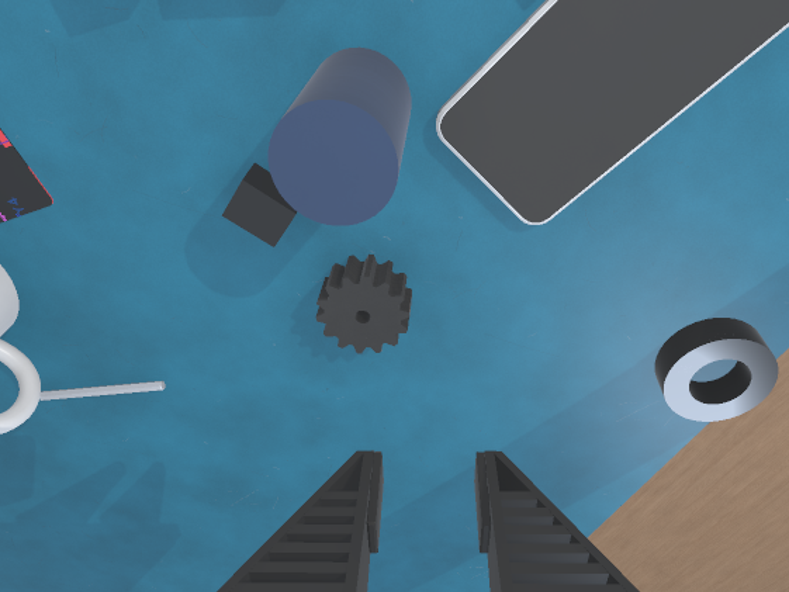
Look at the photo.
What is the lateral distance, with direction, from the gripper tips to the block in inches?
Best guess: 3 inches to the left.

is the phone more right than the gripper fingers
yes

Relative to the TCP, is the cylinder off to the right?
no

Sideways distance, fingertips to the driver bit in inches?
Roughly 8 inches to the left for the driver bit.

Camera view: the gear left or right of the gripper?
Left, I think.

